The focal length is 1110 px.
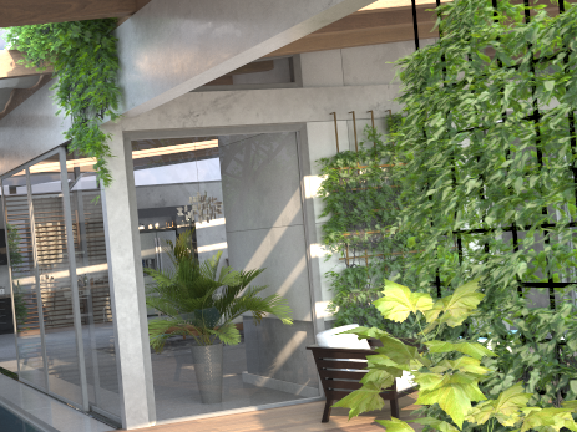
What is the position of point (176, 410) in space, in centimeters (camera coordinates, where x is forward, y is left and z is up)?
(993, 102, -176)

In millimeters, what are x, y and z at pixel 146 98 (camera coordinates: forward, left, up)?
(8384, 1082, 890)

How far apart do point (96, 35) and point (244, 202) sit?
7.38 feet

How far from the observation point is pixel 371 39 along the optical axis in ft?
33.8

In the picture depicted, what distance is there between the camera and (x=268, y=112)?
34.1 feet

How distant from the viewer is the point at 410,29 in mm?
10490

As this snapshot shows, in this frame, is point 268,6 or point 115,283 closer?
point 268,6

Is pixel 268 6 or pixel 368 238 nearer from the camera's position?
pixel 268 6

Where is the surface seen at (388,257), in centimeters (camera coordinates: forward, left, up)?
(1065, -95, -40)

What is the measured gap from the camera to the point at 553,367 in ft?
14.0

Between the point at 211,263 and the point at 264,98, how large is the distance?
1.63m

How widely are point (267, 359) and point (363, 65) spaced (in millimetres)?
3005

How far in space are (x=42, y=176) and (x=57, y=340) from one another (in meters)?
1.82

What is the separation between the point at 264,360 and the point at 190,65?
12.3 feet

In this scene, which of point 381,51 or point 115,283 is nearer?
point 115,283

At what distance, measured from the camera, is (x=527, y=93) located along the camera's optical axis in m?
4.47

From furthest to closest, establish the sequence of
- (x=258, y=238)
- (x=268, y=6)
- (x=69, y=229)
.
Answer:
1. (x=69, y=229)
2. (x=258, y=238)
3. (x=268, y=6)

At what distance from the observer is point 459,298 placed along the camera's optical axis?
243 centimetres

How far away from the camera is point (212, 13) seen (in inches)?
275

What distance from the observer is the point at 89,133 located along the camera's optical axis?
9.41 meters

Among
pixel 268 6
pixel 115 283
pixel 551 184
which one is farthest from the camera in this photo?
pixel 115 283

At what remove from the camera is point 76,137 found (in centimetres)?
963

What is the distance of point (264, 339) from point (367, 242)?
1.35m
